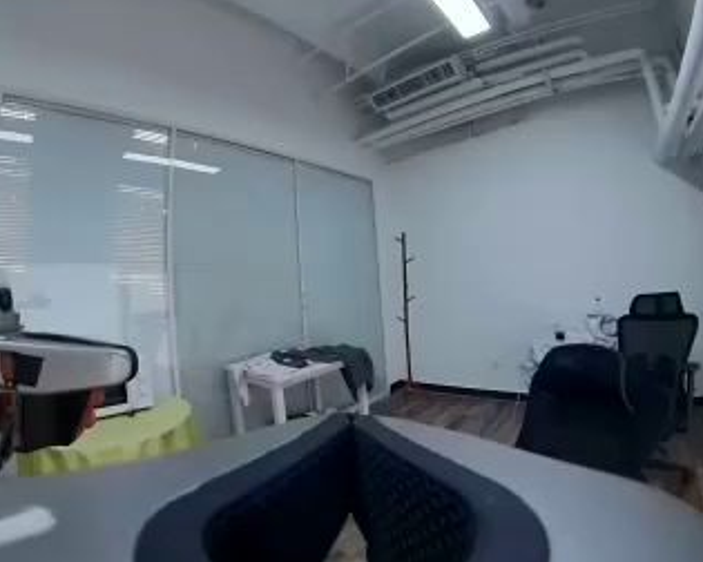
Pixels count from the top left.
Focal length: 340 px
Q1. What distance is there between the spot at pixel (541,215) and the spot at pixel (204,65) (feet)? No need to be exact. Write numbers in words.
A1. Ten feet

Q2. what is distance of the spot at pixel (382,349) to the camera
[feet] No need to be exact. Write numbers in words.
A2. Twelve feet

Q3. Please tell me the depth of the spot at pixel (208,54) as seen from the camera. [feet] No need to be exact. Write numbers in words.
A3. Seven feet

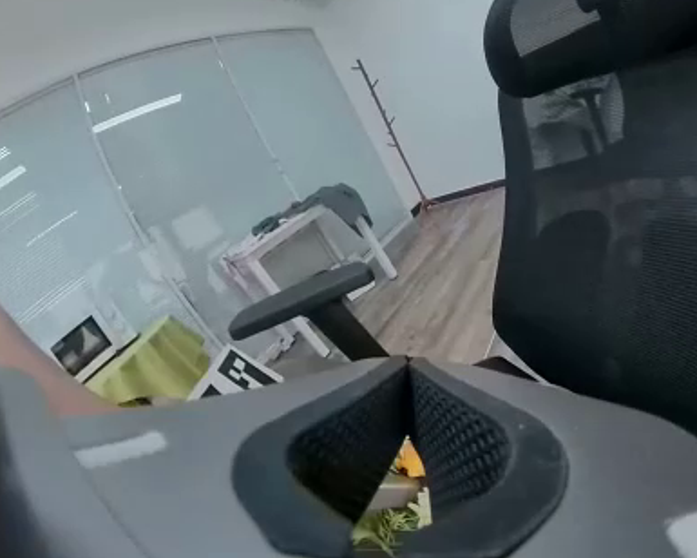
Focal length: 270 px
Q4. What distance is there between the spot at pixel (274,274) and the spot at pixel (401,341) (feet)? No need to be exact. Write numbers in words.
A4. Four feet

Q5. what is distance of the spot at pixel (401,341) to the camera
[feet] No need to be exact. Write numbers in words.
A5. Five feet

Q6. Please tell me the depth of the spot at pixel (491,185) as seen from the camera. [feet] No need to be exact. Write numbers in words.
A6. Seven feet

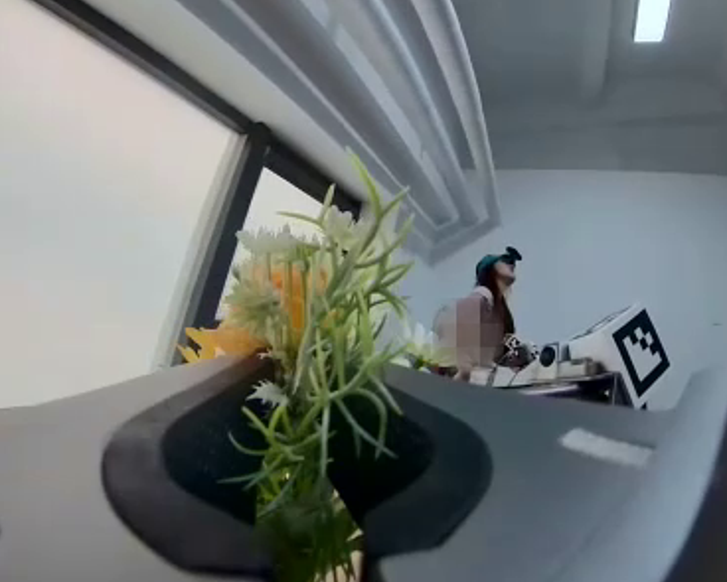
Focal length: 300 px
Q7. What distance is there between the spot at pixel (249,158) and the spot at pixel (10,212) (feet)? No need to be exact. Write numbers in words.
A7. Three feet

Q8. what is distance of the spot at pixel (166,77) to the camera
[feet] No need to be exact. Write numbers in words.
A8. Two feet

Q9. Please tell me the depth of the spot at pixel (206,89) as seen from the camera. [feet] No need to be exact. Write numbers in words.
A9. Three feet

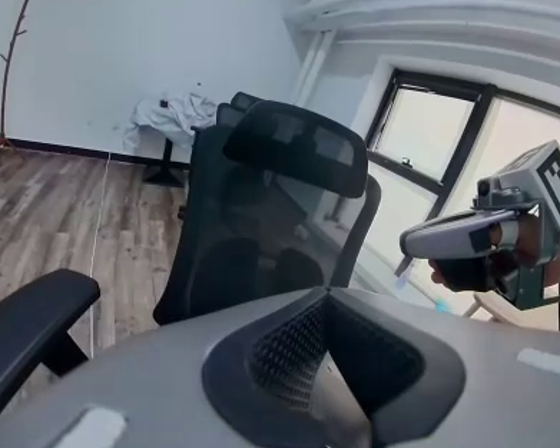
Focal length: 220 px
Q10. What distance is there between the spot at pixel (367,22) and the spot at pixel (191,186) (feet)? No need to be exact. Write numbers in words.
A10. Six feet

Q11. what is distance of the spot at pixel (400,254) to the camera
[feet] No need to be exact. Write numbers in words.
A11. Six feet

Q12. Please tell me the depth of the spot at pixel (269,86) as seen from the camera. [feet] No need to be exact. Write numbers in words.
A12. Seven feet

